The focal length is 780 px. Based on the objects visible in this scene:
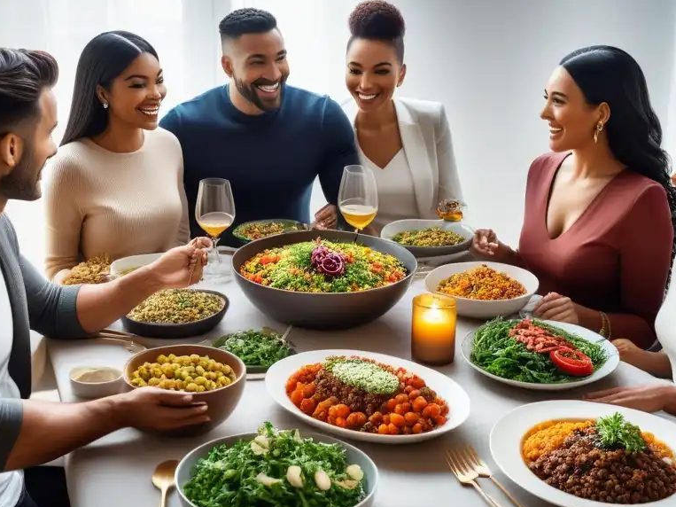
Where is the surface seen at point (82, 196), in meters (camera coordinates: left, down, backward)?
(0.84, -0.19, -2.60)

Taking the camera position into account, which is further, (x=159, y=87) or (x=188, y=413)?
(x=159, y=87)

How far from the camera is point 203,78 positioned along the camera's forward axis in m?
3.91

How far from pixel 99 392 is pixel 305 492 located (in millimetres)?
631

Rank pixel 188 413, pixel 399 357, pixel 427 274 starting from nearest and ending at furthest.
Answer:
pixel 188 413 < pixel 399 357 < pixel 427 274

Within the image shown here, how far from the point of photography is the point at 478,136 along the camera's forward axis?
4.67 m

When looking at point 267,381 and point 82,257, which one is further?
point 82,257

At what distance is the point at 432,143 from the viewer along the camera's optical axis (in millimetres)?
3379

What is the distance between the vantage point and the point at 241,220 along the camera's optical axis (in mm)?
3203

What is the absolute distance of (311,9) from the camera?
13.2 ft

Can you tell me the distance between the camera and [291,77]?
4066 mm

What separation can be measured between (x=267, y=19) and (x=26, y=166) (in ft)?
5.47

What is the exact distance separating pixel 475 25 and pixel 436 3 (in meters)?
0.28

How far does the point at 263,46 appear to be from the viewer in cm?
301

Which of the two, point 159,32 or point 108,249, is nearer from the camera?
point 108,249

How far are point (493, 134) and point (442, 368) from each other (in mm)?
3119

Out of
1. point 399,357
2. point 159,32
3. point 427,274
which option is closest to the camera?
point 399,357

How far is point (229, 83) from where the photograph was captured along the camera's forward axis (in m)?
3.20

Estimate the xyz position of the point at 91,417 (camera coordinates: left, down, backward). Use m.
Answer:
(0.44, 0.30, -1.41)

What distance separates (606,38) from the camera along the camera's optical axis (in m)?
4.80

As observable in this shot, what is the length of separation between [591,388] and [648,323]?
781 mm

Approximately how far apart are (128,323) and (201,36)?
89.8 inches

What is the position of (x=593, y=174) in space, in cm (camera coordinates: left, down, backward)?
(-86, -27, -262)
